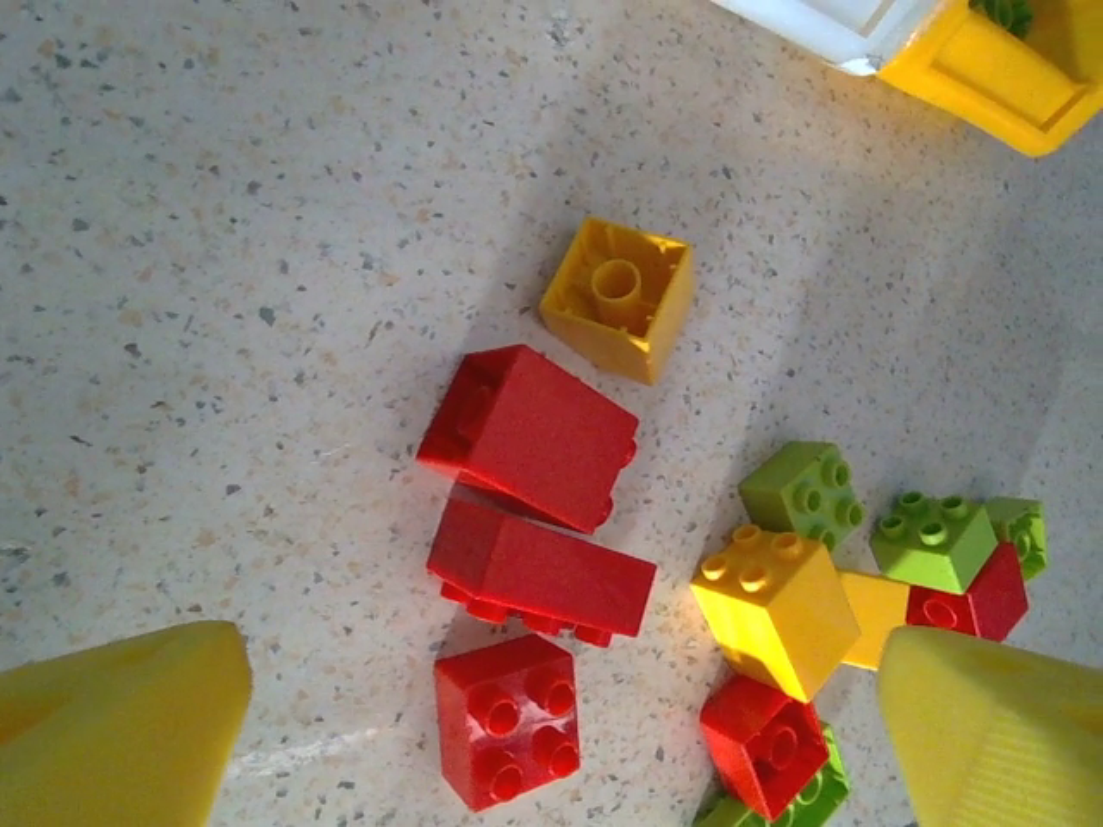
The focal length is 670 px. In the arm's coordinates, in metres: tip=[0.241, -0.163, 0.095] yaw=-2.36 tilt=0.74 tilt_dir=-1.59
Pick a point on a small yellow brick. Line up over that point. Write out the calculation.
Small yellow brick: pixel (879, 598)
Where the gripper would land: (372, 555)
Error right in the picture ≈ 0.169 m
Error up in the picture ≈ -0.028 m
Picture right, in the arm's axes = (cos(yaw), sin(yaw)) = (cos(-2.36), sin(-2.36)) = (-0.710, -0.704)
Picture up, in the arm's axes = (-sin(yaw), cos(yaw)) = (0.704, -0.710)
Move = error right · picture right + error up · picture up = 0.169 · (-0.710, -0.704) + (-0.028) · (0.704, -0.710) = (-0.140, -0.099) m
Target = tip + move = (0.241, -0.163) + (-0.140, -0.099) = (0.101, -0.262) m
Length of the move = √((-0.140)² + (-0.099)²) = 0.171 m
Lined up before moving (within 0.02 m)? 0.171 ≥ 0.02, so no
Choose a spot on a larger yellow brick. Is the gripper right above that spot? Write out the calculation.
Larger yellow brick: pixel (771, 598)
Where the gripper would land: (372, 555)
Error right in the picture ≈ 0.108 m
Error up in the picture ≈ -0.019 m
Picture right, in the arm's axes = (cos(yaw), sin(yaw)) = (cos(-2.36), sin(-2.36)) = (-0.710, -0.704)
Picture up, in the arm's axes = (-sin(yaw), cos(yaw)) = (0.704, -0.710)
Move = error right · picture right + error up · picture up = 0.108 · (-0.710, -0.704) + (-0.019) · (0.704, -0.710) = (-0.090, -0.063) m
Target = tip + move = (0.241, -0.163) + (-0.090, -0.063) = (0.151, -0.226) m
Length of the move = √((-0.090)² + (-0.063)²) = 0.110 m
Lined up (within 0.02 m)? 0.110 ≥ 0.02, so no
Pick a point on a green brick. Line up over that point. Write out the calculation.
Green brick: pixel (798, 491)
Where the gripper would land: (372, 555)
Error right in the picture ≈ 0.133 m
Error up in the picture ≈ 0.010 m
Picture right, in the arm's axes = (cos(yaw), sin(yaw)) = (cos(-2.36), sin(-2.36)) = (-0.710, -0.704)
Picture up, in the arm's axes = (-sin(yaw), cos(yaw)) = (0.704, -0.710)
Move = error right · picture right + error up · picture up = 0.133 · (-0.710, -0.704) + 0.010 · (0.704, -0.710) = (-0.087, -0.101) m
Target = tip + move = (0.241, -0.163) + (-0.087, -0.101) = (0.154, -0.264) m
Length of the move = √((-0.087)² + (-0.101)²) = 0.133 m
Lined up before moving (within 0.02 m)? 0.133 ≥ 0.02, so no
